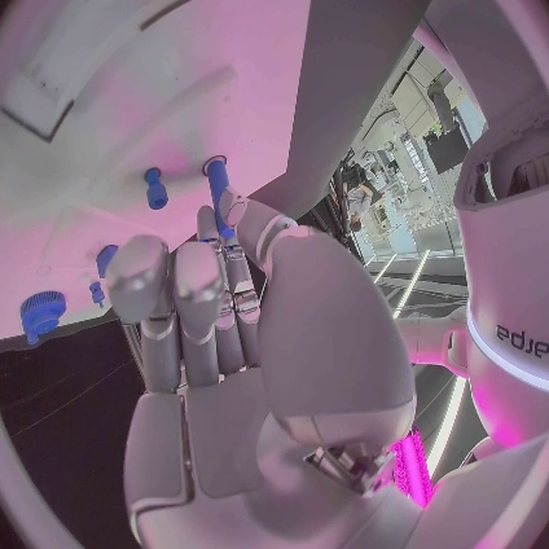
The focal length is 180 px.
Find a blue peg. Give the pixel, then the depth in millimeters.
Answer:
[214,188], 123 millimeters

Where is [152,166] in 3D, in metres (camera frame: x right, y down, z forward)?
(-0.081, -0.056, 0.091)

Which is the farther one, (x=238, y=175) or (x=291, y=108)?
(x=238, y=175)

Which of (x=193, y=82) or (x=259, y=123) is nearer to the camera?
(x=193, y=82)

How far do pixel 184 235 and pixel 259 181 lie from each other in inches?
4.58

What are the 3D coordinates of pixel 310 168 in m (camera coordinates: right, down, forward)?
(0.065, -0.153, 0.291)

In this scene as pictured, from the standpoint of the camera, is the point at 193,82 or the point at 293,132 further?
the point at 293,132

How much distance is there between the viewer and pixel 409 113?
4.665 ft

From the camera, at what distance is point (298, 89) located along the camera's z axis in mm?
112

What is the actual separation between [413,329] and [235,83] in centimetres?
49.2

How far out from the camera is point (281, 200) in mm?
348

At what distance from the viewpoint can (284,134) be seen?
15.9cm

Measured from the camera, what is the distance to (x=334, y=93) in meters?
0.14

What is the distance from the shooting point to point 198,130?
9.4cm

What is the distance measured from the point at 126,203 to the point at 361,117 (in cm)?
31.3

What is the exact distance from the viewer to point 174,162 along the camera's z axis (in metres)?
0.10

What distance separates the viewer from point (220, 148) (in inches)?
4.85

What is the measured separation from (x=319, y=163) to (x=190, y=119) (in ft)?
0.87
